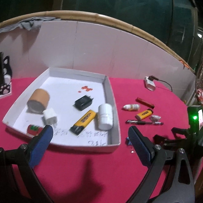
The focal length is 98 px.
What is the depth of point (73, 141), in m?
0.19
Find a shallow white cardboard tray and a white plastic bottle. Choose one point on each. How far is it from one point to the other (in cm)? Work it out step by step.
Shallow white cardboard tray: at (115, 108), depth ≈ 23.3 cm
White plastic bottle: at (105, 117), depth ≈ 21.3 cm
Offset in the image plane ≈ 3.3 cm
Depth offset = 23.3 - 21.3 = 2.0 cm
Total distance = √(offset in the image plane² + depth offset²) = √(3.3² + 2.0²) = 3.9 cm
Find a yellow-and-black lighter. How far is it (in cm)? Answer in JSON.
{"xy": [83, 122], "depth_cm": 21.4}
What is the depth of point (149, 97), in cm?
38.0
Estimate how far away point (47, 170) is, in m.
0.13
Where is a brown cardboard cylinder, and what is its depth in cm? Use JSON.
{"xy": [38, 101], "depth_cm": 19.9}
